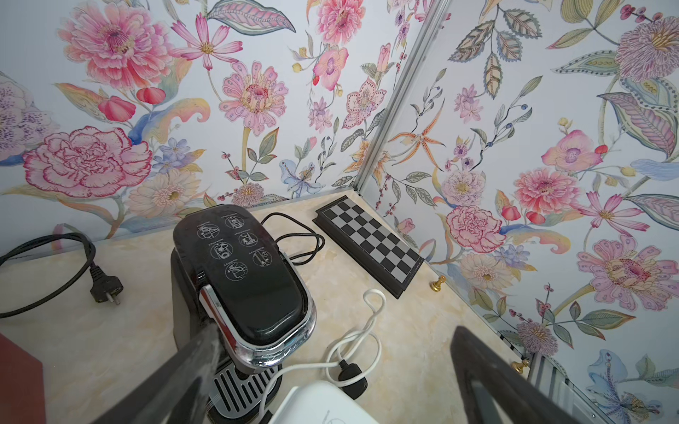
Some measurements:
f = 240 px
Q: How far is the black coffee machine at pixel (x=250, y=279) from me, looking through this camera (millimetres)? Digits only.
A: 252
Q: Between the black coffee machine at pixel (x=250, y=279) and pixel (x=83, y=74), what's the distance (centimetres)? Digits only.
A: 37.3
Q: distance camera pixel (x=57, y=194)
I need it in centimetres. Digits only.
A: 39.8
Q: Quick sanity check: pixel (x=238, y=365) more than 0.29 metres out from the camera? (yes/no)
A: no
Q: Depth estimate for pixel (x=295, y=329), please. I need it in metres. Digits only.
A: 0.241
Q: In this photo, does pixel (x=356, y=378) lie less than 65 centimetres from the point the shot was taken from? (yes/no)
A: yes
